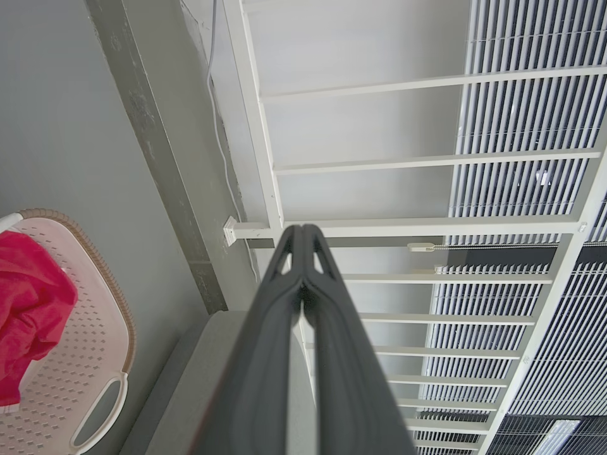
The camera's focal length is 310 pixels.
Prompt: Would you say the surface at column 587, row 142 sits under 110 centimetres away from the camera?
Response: Yes

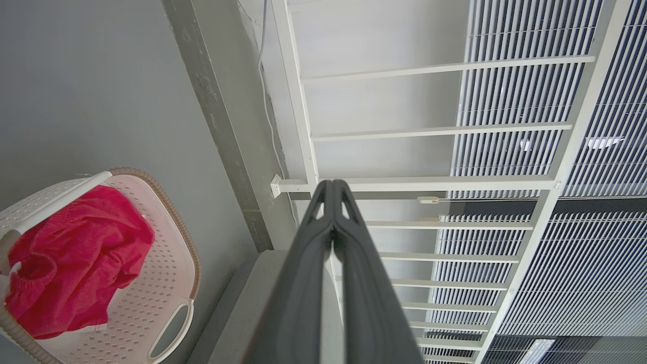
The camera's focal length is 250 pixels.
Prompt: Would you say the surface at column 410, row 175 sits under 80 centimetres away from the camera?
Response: No

